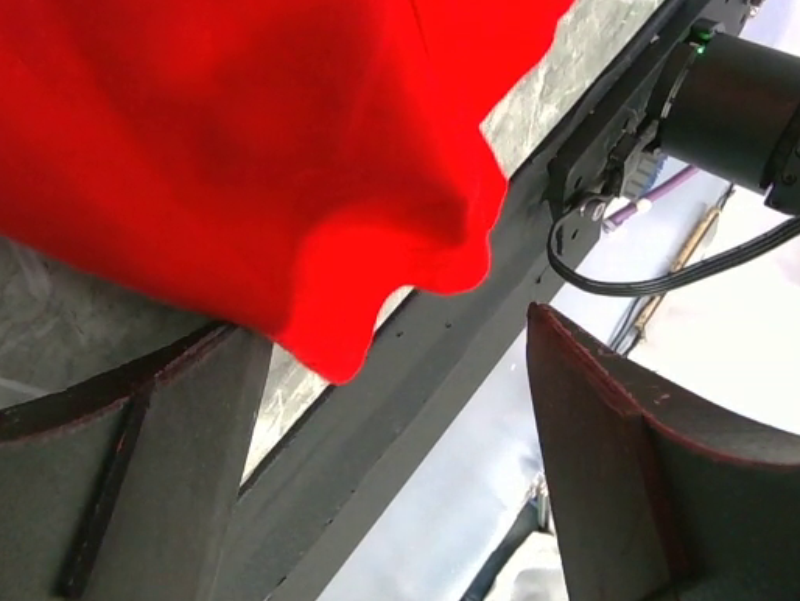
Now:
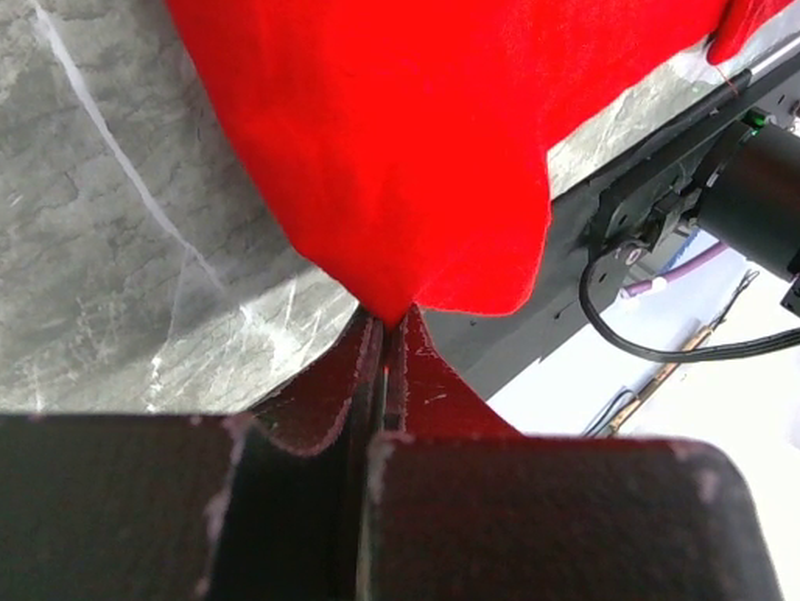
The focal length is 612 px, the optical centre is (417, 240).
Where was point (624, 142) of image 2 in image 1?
[559, 111]
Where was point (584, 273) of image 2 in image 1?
[550, 240]
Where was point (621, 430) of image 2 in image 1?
[648, 327]
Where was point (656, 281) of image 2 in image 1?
[639, 203]
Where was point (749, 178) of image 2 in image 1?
[704, 101]
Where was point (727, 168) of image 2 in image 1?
[680, 93]
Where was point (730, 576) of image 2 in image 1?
on the gripper
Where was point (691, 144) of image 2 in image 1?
[636, 82]
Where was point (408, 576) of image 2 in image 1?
on the gripper
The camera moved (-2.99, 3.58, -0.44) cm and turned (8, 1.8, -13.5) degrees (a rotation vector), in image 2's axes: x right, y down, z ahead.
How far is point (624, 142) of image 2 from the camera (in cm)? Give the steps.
Same point in image 1: (559, 111)
Lens distortion: small
With the camera's turn undone = (559, 111) rotated by (-8, -1.8, 13.5) degrees = (553, 231)
Parallax in y = 231 − 142 = 89 px
Pixels from centre = 231 − 240 = -9 px
Depth = (focal length × move down − pixels from centre × move ahead) ÷ parallax = (612 × 3.58 − (-9) × (-0.44)) ÷ 89 = (2190.96 − 3.96) ÷ 89 = 2187 ÷ 89 = 24.6 cm
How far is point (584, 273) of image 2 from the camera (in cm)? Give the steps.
Same point in image 1: (550, 240)
Lens distortion: small
With the camera's turn undone = (550, 240) rotated by (-8, -1.8, 13.5) degrees = (518, 354)
Parallax in y = 354 − 273 = 81 px
Pixels from centre = 354 − 240 = 114 px
Depth = (focal length × move down − pixels from centre × move ahead) ÷ parallax = (612 × 3.58 − 114 × (-0.44)) ÷ 81 = (2190.96 − (-50.16)) ÷ 81 = 2241.12 ÷ 81 = 27.7 cm
